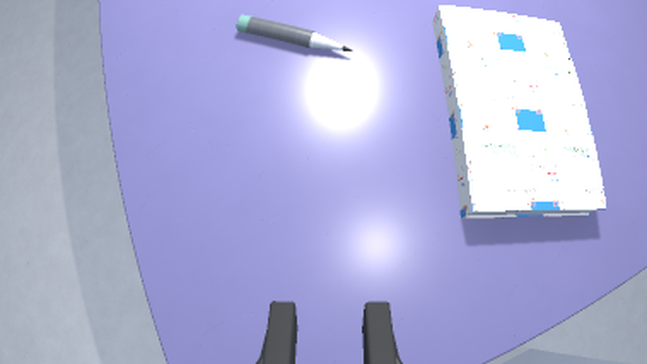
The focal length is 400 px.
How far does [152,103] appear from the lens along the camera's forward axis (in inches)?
13.83

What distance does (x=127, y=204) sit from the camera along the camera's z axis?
323mm

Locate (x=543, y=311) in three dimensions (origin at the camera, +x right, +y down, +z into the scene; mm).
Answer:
(193, 110, 303)

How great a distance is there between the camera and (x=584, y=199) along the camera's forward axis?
30.5 cm

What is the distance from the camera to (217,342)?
292mm

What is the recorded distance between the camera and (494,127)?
32.1 cm

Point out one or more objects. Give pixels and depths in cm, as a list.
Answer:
- book [516,117]: 32.5 cm
- marker [285,33]: 35.7 cm

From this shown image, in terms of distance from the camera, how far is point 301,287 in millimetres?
307

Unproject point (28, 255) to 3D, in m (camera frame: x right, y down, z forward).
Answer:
(-1.069, 0.243, 1.172)

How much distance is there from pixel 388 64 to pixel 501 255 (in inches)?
7.92

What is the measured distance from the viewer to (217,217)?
32.1 cm

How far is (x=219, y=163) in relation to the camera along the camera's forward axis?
33.5cm
